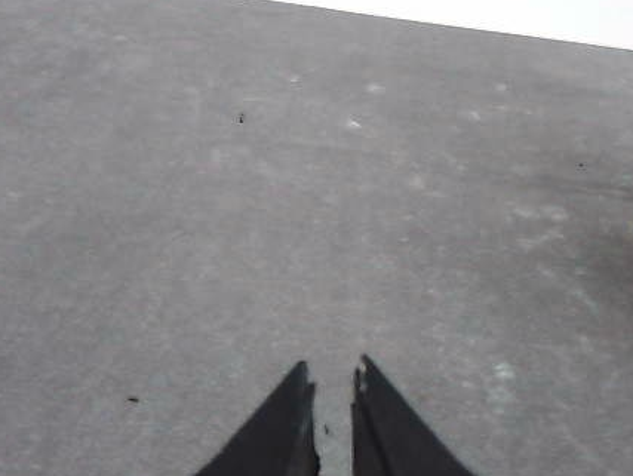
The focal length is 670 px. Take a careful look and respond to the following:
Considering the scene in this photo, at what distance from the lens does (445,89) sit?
552 millimetres

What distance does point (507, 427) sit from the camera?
0.264 meters

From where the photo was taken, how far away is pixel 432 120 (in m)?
0.497

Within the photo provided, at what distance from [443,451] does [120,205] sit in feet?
0.971

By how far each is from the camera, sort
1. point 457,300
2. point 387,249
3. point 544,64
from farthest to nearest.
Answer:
1. point 544,64
2. point 387,249
3. point 457,300

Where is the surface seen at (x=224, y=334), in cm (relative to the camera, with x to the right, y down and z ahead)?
(-3.9, 4.1, 28.8)

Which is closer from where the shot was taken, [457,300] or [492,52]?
[457,300]

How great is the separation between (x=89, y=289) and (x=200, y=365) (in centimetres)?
6.8

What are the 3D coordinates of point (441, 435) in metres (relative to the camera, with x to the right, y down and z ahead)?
(0.047, 0.075, 0.258)

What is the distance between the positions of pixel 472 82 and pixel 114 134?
0.307m

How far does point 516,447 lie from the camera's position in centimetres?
25.8

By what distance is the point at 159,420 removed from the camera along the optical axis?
0.249 metres

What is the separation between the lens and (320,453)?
0.245m

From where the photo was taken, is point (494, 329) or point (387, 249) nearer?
point (494, 329)

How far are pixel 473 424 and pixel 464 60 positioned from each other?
435 millimetres

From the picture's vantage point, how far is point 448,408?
0.269 metres

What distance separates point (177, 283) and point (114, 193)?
85 mm

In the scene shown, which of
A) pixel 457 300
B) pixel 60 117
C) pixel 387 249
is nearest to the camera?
pixel 457 300

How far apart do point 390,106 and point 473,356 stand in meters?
0.265

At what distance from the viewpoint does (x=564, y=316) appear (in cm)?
32.6

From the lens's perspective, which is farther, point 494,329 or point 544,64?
point 544,64

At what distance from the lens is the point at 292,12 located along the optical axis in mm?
677

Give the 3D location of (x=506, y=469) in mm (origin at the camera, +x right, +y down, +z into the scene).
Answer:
(70, 85, 248)
